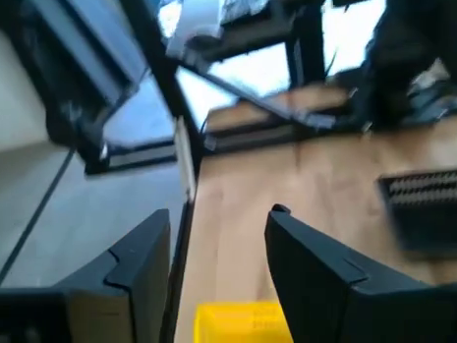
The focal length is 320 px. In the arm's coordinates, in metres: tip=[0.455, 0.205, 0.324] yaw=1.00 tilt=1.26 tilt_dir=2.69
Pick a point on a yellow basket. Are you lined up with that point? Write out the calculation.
Yellow basket: pixel (250, 322)
Where the gripper would land if it went straight down: below the image
Offset right in the image ≈ -0.043 m
Offset up in the image ≈ 0.096 m
Image right, in the arm's axes = (cos(yaw), sin(yaw)) = (cos(1.00), sin(1.00)) = (0.540, 0.841)
Image up, in the arm's axes = (-sin(yaw), cos(yaw)) = (-0.841, 0.540)
Move = offset right × image right + offset up × image up = -0.043 × (0.540, 0.841) + 0.096 × (-0.841, 0.540) = (-0.104, 0.016) m
Goal = tip + move = (0.455, 0.205) + (-0.104, 0.016) = (0.351, 0.221) m
Length of the move = √((-0.104)² + 0.016²) = 0.105 m
Lined up (within 0.02 m)? 0.105 ≥ 0.02, so no
